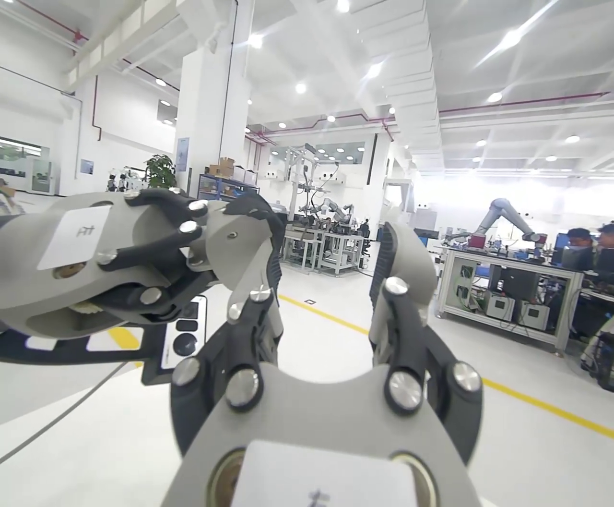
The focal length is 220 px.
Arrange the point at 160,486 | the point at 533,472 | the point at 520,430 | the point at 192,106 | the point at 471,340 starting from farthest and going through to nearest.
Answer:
1. the point at 192,106
2. the point at 471,340
3. the point at 520,430
4. the point at 533,472
5. the point at 160,486

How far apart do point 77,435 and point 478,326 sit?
3.468 m

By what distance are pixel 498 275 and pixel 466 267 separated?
726 millimetres

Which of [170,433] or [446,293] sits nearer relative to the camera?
[170,433]

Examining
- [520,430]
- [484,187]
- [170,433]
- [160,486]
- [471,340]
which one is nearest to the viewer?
[160,486]

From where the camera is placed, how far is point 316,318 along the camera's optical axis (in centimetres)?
232.3

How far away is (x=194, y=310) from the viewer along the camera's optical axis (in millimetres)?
191

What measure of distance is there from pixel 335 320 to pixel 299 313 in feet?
1.305

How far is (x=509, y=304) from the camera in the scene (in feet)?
8.304

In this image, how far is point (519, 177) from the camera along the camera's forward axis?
723.2cm

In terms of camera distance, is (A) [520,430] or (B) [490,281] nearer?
(A) [520,430]

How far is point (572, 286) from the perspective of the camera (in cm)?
223.5

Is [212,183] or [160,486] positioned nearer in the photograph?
[160,486]

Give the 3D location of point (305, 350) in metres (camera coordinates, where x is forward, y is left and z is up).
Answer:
(1.745, 0.161, -0.928)

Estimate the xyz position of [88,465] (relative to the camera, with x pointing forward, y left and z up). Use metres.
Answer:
(0.281, 0.319, -0.307)

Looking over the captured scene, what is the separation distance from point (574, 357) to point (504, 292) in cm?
94.4

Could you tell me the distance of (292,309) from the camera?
7.970ft

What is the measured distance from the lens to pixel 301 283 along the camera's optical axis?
3.333 metres

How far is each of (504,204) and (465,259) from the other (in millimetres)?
882

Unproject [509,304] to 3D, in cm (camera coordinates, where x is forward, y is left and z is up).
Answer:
(252.8, -217.5, -78.9)

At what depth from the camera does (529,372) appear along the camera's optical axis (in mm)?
1899

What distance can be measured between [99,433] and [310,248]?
424.9cm

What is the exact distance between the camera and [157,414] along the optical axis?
37.1 cm
